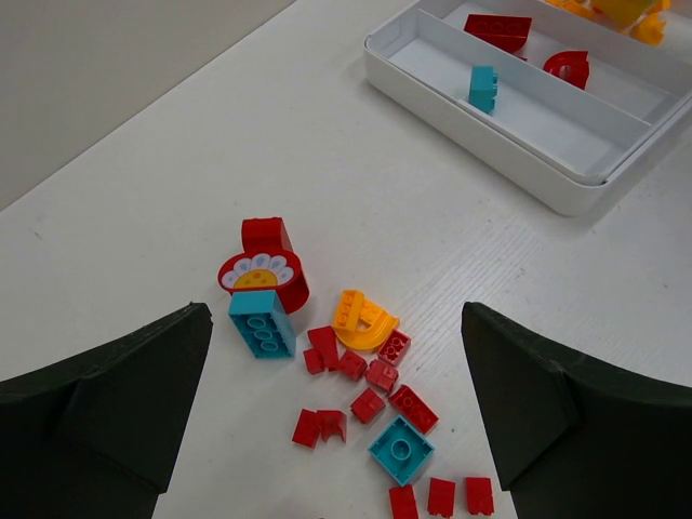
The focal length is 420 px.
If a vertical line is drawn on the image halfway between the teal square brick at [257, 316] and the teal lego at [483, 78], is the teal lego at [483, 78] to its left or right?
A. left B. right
B.
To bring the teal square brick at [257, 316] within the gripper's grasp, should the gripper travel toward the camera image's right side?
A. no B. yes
A.
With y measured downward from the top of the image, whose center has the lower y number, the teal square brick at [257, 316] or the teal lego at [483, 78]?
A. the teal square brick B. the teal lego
B.
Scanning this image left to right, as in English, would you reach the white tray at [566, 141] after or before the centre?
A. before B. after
B.
